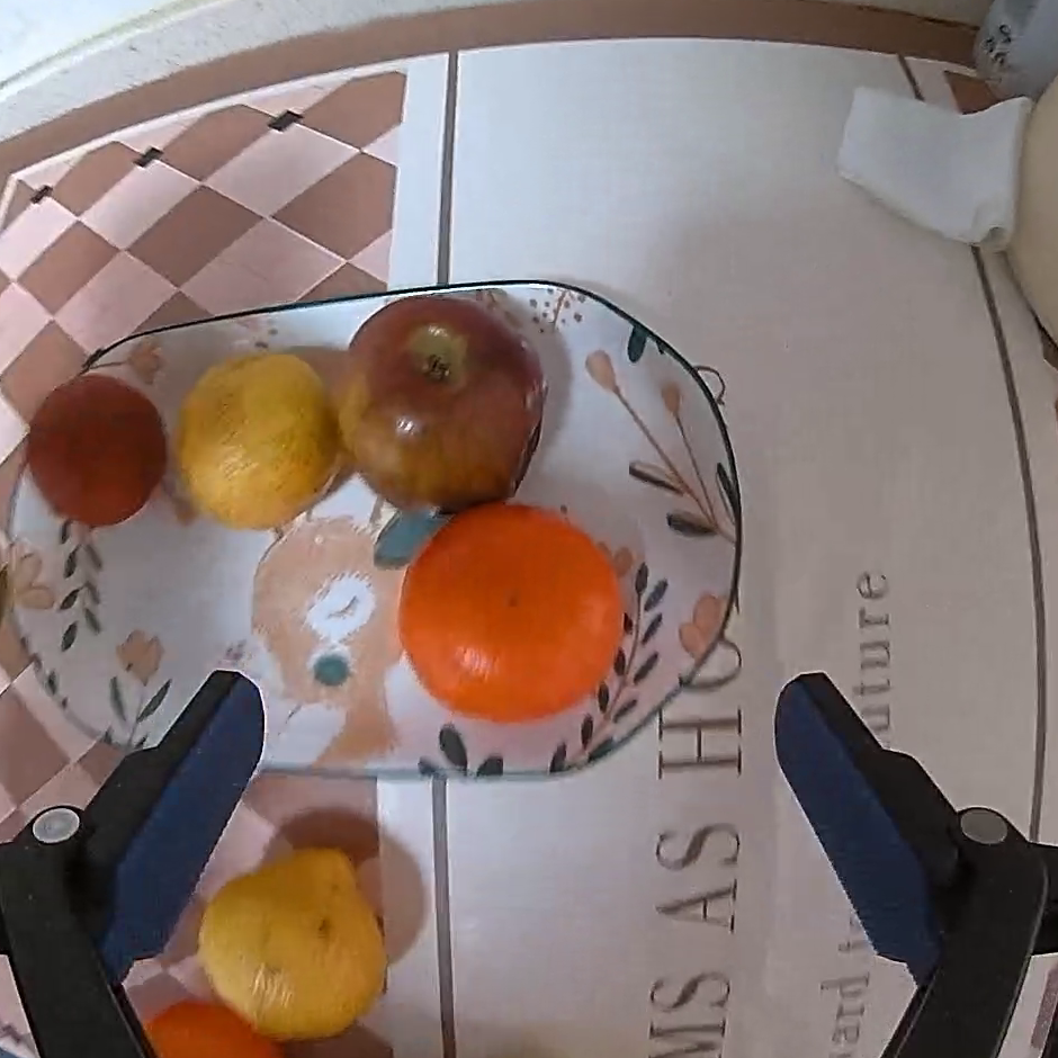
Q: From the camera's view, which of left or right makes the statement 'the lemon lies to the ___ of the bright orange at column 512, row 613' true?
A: left
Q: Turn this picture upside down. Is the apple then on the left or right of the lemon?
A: left
